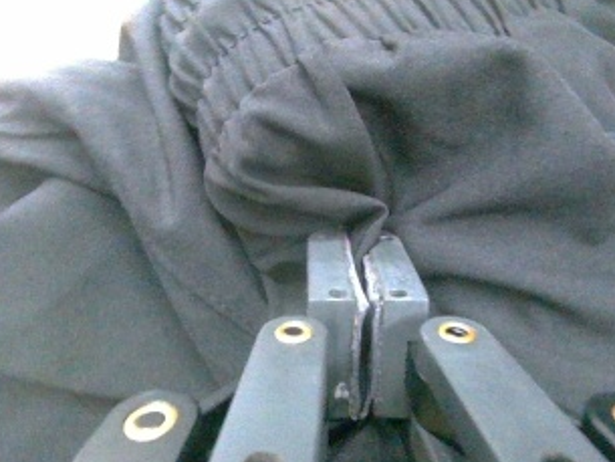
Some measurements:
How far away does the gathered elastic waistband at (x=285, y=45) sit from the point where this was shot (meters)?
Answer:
0.11
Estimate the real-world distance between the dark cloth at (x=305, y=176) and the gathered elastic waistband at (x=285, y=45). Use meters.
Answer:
0.04
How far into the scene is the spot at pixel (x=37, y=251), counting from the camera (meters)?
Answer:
0.11
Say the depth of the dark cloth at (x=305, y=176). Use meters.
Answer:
0.10
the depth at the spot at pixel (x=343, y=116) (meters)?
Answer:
0.10
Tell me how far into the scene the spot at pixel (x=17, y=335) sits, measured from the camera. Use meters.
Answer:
0.10
